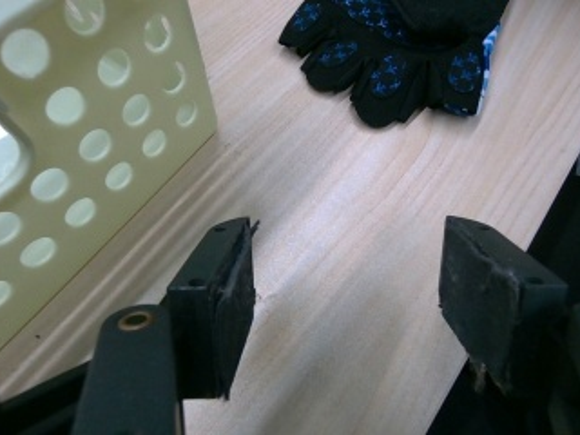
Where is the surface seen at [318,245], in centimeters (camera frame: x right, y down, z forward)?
(1.0, 0.9, 13.2)

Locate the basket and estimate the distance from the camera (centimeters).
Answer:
(69, 154), 10.1 centimeters

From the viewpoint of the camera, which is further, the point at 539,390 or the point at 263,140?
the point at 263,140

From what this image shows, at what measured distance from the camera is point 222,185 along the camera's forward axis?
0.145 meters

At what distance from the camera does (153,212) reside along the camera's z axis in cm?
14.1

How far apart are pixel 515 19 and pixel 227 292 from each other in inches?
7.56

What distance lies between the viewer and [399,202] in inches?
5.42

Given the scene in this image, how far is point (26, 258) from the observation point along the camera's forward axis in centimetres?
10.9

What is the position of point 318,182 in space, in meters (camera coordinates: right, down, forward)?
(0.010, -0.013, 0.143)

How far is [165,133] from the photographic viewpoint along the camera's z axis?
4.99 inches

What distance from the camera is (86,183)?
11.1 cm

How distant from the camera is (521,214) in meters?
0.133

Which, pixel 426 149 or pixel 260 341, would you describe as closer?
pixel 260 341

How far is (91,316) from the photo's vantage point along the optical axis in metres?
0.126

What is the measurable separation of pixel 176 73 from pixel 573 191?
0.780ft

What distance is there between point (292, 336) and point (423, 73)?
4.45 inches

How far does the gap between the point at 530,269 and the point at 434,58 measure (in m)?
0.114

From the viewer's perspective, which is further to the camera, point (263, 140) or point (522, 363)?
point (263, 140)
